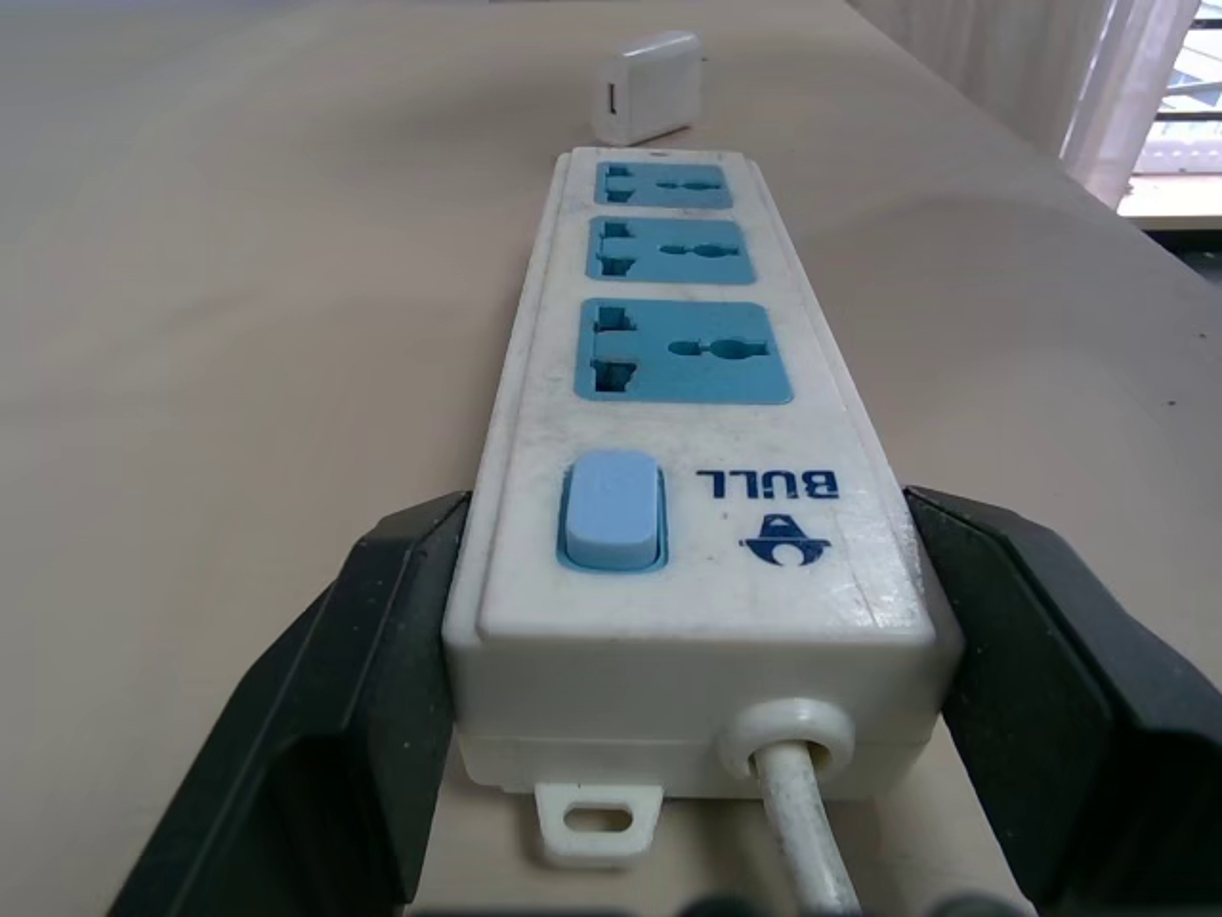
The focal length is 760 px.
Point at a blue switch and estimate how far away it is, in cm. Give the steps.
Position in the image: (613, 507)
Edges: (564, 510), (663, 510)
Size in the image = 663 - 564 = 99 px
Actual size ≈ 1.2 cm
Distance from the camera = focal length · actual size / size in the image = 760 · 1.2 / 99 = 9.2 cm
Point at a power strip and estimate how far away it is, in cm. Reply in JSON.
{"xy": [694, 591], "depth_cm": 8.3}
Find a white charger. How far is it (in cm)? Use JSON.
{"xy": [646, 96], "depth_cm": 28.7}
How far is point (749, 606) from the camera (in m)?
0.08
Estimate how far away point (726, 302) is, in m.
0.14
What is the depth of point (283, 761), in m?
0.06
